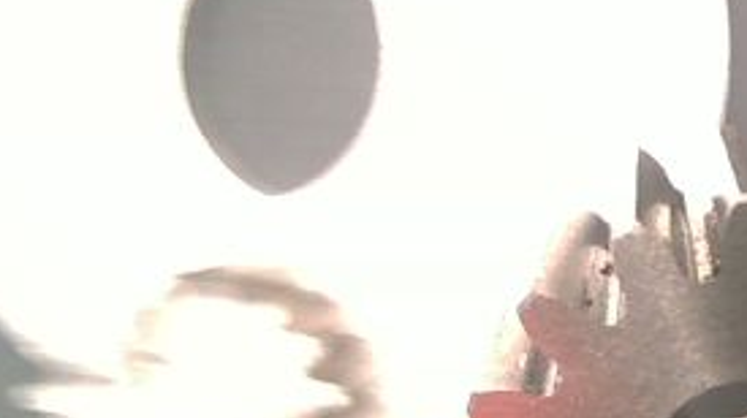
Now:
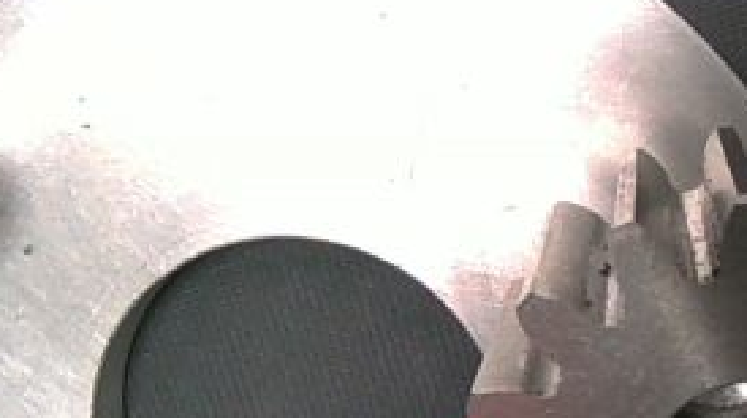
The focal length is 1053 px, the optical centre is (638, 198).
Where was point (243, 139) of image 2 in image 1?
out of view
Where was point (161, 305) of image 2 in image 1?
out of view
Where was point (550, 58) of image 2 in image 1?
out of view
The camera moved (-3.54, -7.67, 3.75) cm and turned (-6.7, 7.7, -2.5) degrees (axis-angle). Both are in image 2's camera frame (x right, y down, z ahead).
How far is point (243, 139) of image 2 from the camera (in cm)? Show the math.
In image 1: out of view, so can't triangulate
Depth by eye ~ 11.9 cm
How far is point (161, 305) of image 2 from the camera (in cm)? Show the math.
In image 1: out of view, so can't triangulate
Depth by eye ~ 12.8 cm
